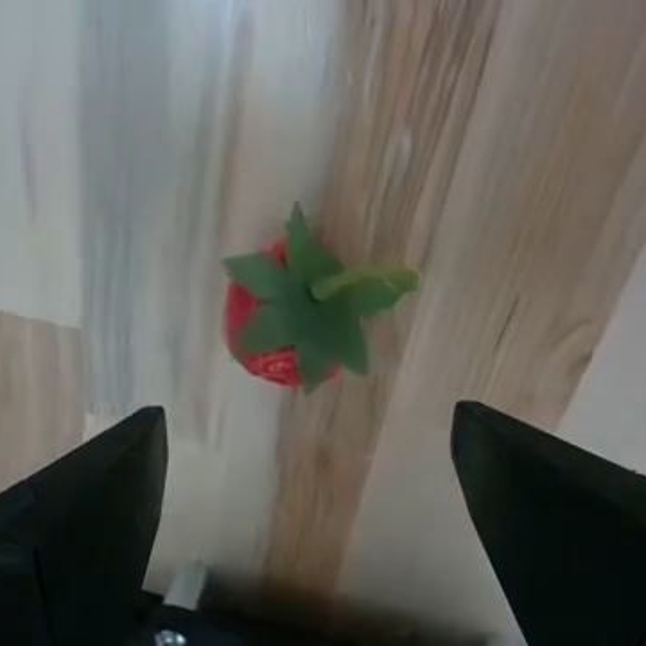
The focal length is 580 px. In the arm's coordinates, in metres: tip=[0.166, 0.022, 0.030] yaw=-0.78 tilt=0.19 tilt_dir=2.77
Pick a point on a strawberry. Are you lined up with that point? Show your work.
Strawberry: pixel (302, 298)
Going straight down, the gripper lands at: (315, 385)
Error right in the image ≈ -0.004 m
Error up in the image ≈ 0.018 m
Image right, in the arm's axes = (cos(yaw), sin(yaw)) = (cos(-0.78), sin(-0.78)) = (0.711, -0.703)
Image up, in the arm's axes = (-sin(yaw), cos(yaw)) = (0.703, 0.711)
Move = error right × image right + error up × image up = -0.004 × (0.711, -0.703) + 0.018 × (0.703, 0.711) = (0.010, 0.016) m
Goal = tip + move = (0.166, 0.022) + (0.010, 0.016) = (0.176, 0.038) m
Distance to move = √(0.010² + 0.016²) = 0.019 m
Lined up (within 0.02 m)? 0.019 < 0.02, so yes
